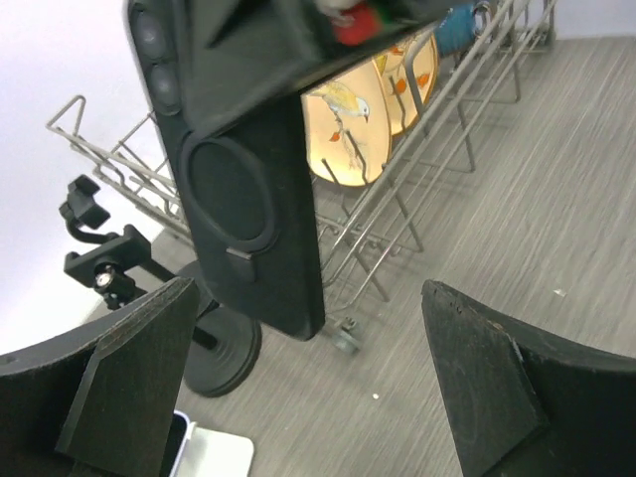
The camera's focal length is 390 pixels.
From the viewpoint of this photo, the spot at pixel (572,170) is 39cm away.
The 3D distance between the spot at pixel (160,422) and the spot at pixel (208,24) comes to 12cm.
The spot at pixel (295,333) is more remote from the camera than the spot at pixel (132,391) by 9cm.
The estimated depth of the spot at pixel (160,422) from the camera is 11cm.
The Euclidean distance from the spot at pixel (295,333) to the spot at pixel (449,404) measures 8cm.
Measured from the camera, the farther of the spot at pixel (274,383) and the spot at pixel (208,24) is the spot at pixel (274,383).
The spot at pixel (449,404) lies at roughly 12cm from the camera.
